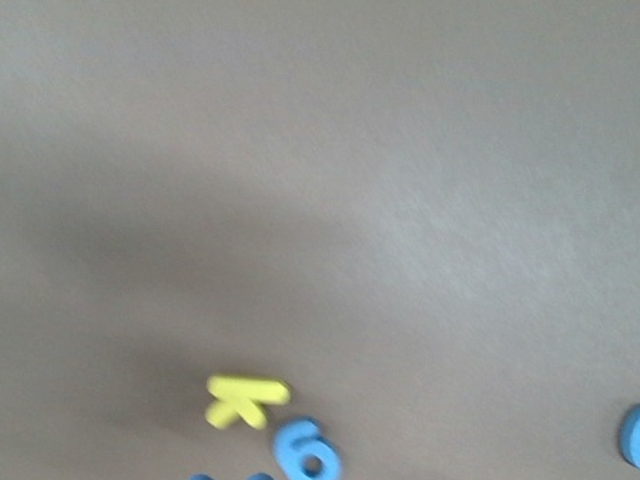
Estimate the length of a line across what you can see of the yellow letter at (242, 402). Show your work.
True span ≈ 3.1 cm
Edges: (213, 401), (283, 405)
Span in pixels = sqrt((283 - 213)^2 + (405 - 401)^2) = 70 px
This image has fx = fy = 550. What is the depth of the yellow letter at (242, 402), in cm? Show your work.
Distance from the camera = focal length * true span / span in pixels = 550 * 3.1 / 70 = 24.4 cm
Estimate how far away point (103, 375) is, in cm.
25.1
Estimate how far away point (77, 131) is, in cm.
23.3
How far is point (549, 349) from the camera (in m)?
0.234
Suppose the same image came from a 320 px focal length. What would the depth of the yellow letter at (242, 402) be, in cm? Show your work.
Distance from the camera = focal length * true span / span in pixels = 320 * 3.1 / 70 = 14.2 cm
